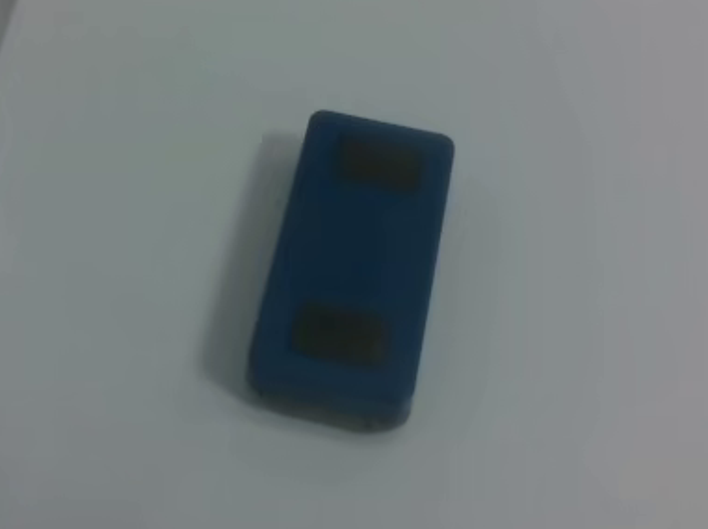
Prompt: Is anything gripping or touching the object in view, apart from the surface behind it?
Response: No, the object is not being held and no gripper is visible touching it.

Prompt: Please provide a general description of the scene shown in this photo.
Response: A dark blue rectangular object with rounded corners rests on a plain, pale surface. Two dark rectangular patches are visible on its face, one near each end. The lighting is dim, and no other distinct objects are visible.

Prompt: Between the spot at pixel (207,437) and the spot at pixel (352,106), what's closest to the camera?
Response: the spot at pixel (207,437)

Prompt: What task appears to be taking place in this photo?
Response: No task is clearly under way, although the camera may be viewing the lone object in preparation for picking it up.

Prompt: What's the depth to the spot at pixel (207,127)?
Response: roughly 0.440 metres

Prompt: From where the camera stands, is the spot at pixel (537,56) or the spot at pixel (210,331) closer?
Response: the spot at pixel (210,331)

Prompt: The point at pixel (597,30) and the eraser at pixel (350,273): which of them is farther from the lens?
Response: the point at pixel (597,30)

